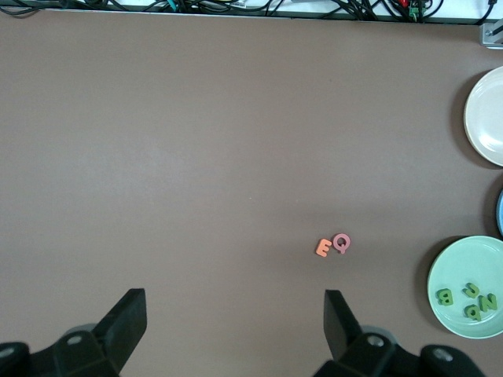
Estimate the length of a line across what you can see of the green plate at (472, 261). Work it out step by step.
True span ≈ 19.0 cm
Opposite edges: (465, 238), (465, 336)
Apparent span = 336 - 238 = 98 px
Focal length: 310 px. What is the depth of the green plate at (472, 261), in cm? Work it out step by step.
Depth = focal length * true span / apparent span = 310 * 19.0 / 98 = 60.1 cm
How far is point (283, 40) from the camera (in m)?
0.587
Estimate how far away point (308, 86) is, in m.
0.590
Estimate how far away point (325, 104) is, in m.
0.591
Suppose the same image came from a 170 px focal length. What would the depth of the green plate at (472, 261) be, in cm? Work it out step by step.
Depth = focal length * true span / apparent span = 170 * 19.0 / 98 = 33.0 cm
